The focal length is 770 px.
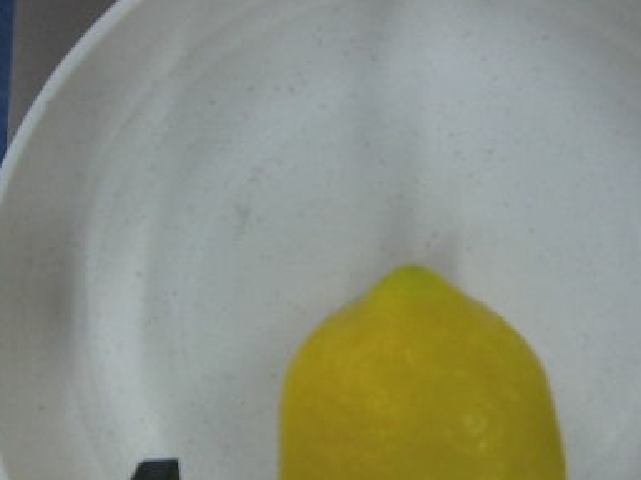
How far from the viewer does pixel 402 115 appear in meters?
0.18

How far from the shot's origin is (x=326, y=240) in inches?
7.26

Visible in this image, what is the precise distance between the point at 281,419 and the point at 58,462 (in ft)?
0.18

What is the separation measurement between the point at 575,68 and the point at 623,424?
0.09m

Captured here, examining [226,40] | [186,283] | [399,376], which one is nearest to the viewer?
[399,376]

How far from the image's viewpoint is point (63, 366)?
183 millimetres

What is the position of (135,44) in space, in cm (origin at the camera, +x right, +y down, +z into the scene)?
(-3.8, -4.0, 15.9)

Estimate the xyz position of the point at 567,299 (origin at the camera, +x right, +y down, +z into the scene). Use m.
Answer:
(0.060, 0.015, 0.187)

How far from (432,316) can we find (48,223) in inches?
3.37

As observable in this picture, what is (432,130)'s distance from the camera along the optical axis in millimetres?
178

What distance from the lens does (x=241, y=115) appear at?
0.18m

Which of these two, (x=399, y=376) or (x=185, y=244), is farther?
(x=185, y=244)

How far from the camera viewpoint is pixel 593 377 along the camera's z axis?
7.53 inches

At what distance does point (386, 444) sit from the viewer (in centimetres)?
14.2

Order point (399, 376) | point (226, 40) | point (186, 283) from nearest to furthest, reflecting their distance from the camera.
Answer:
point (399, 376), point (226, 40), point (186, 283)

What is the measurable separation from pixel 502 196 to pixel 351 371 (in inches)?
2.38

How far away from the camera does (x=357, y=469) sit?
0.14 meters

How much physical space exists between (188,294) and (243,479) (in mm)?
49

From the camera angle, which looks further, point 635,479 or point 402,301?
point 635,479

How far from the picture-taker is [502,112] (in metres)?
0.18

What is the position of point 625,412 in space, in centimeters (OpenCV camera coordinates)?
(7.6, 4.3, 19.3)
